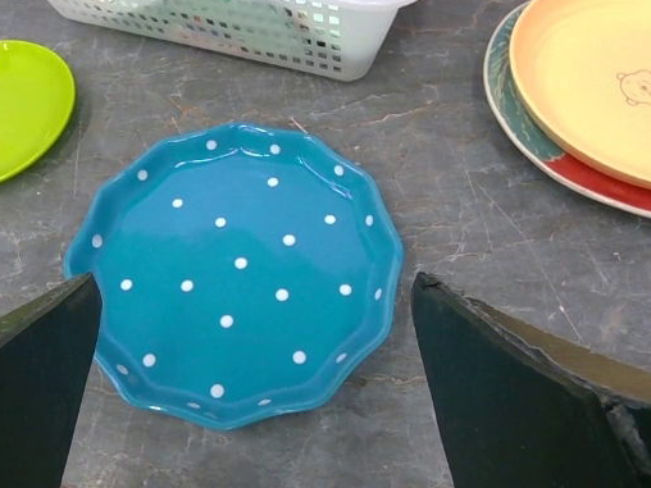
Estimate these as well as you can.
Tell me how far it is between the point at x=301, y=480 and the point at x=247, y=284.
A: 11.0 centimetres B: 5.2 centimetres C: 23.3 centimetres
Answer:
A
Checking: how far is the point at x=301, y=480 from my camera right now?
A: 45.5 centimetres B: 28.6 centimetres
Answer:
B
The point at x=617, y=474: more than 13 centimetres from the lens or not?
A: No B: Yes
Answer:
A
